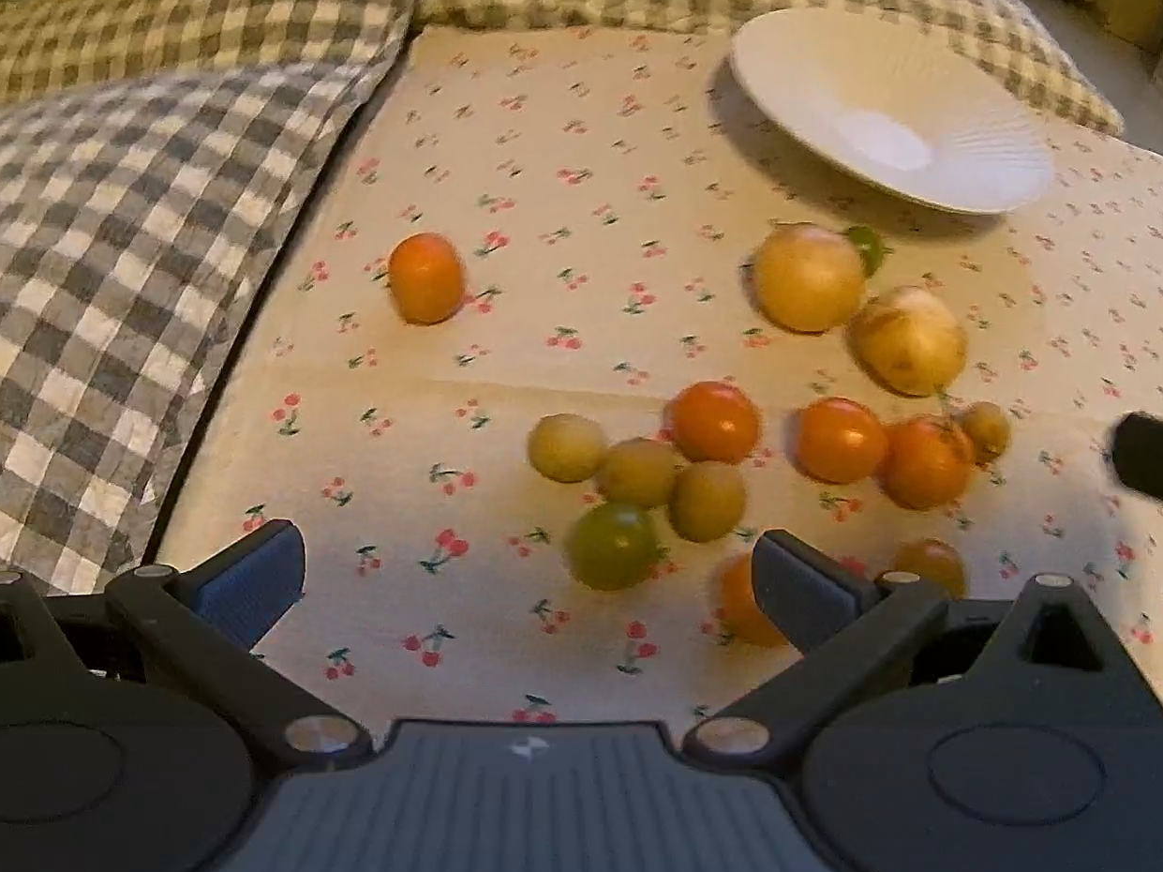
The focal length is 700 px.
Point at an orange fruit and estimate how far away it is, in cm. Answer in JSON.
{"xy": [426, 277], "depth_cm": 29.3}
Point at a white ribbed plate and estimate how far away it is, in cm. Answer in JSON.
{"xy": [874, 95], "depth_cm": 40.3}
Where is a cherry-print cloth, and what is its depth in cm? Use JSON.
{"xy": [603, 179], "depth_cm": 36.8}
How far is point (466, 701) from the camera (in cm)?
21.6
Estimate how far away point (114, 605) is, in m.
0.081
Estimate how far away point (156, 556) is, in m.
0.246
